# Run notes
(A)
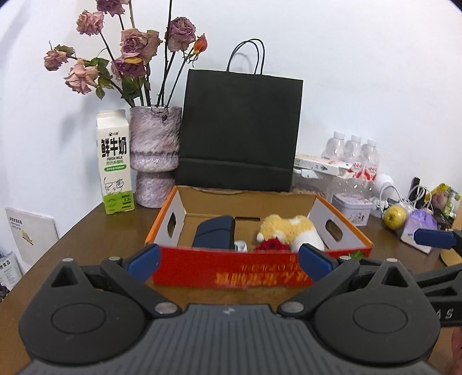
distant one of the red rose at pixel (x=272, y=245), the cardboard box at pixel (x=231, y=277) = red rose
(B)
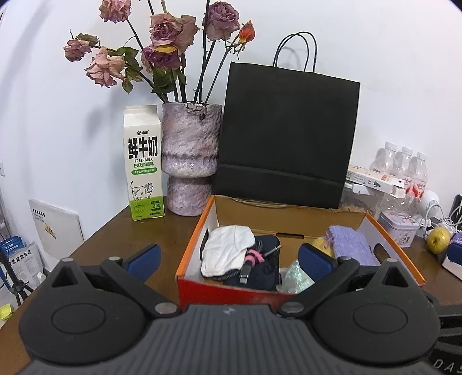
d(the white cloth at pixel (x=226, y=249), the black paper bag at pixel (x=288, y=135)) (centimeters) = 23.2
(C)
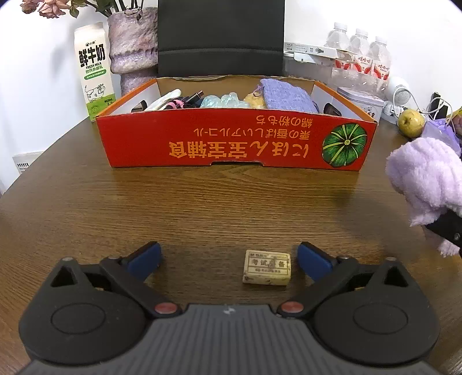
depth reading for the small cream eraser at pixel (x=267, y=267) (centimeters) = 13.3
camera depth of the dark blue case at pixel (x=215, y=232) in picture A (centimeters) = 34.0
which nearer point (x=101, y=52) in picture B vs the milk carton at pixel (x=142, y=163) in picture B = point (x=101, y=52) in picture B
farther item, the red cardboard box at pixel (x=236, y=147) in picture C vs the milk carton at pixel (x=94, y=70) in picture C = milk carton
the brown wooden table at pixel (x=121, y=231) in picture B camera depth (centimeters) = 37.9
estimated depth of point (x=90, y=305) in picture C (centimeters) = 5.0
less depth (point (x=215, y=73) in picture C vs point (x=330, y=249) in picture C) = point (x=330, y=249) in picture C
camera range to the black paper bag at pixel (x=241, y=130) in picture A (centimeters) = 44.3
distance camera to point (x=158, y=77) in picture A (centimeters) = 49.6
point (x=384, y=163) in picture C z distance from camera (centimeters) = 26.6
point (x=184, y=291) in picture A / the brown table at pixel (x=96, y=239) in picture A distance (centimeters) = 21.1
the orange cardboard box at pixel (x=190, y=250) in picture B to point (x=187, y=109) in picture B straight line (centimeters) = 25.4
